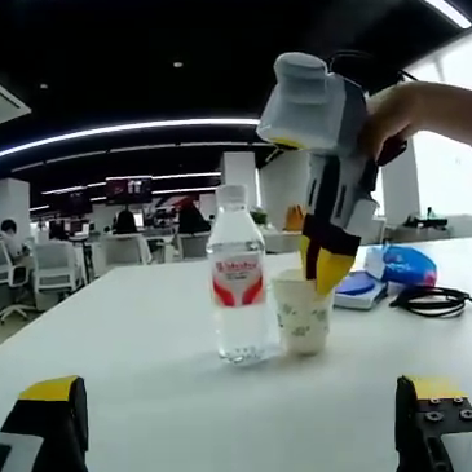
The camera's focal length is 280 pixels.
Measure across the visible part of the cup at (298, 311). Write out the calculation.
Actual span: about 5.3 cm
Edges: (277, 314), (328, 309)
Span in pixels = sqrt((328 - 277)^2 + (314 - 309)^2) = 51 px
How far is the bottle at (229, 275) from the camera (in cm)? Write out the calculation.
Actual span: about 4.8 cm
Edges: (211, 276), (262, 274)
Span in pixels = sqrt((262 - 211)^2 + (276 - 274)^2) = 51 px
Distance = focal length * actual span / span in pixels = 280 * 4.8 / 51 = 26.4 cm
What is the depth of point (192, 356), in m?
0.29
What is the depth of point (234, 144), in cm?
511.0
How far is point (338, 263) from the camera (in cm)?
23.6
